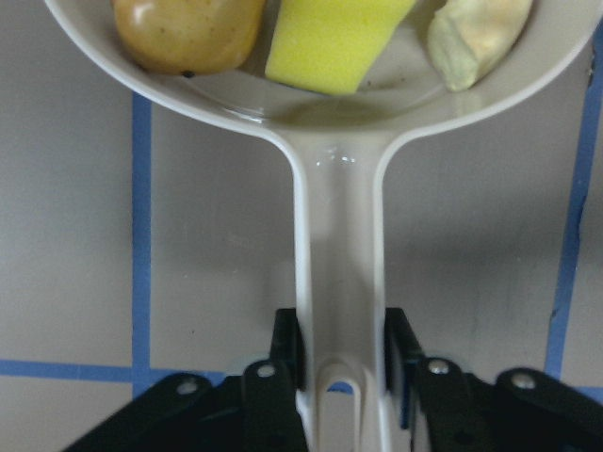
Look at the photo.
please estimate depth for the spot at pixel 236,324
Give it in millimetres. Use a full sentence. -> Relative to the camera, the spot at pixel 236,324 sits at a depth of 246 mm.
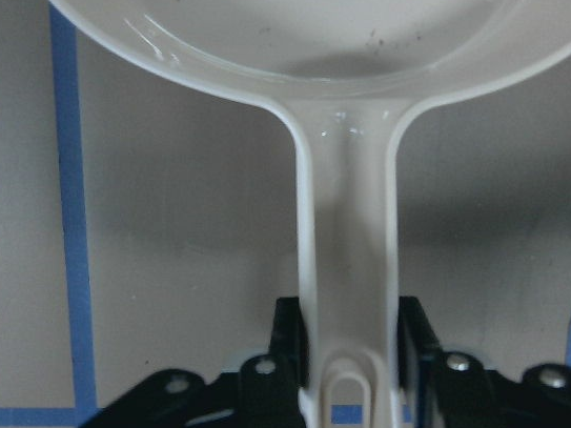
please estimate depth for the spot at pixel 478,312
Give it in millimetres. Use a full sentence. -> Relative to the camera, the spot at pixel 478,312 sits at a depth of 232 mm.
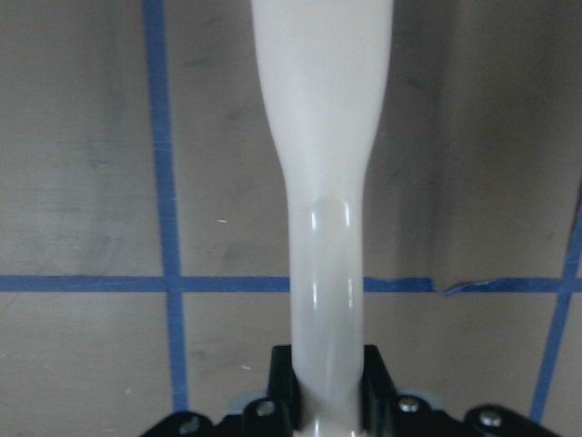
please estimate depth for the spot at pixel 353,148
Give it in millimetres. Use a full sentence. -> Relative to the camera, the spot at pixel 353,148 sits at a depth of 122 mm.
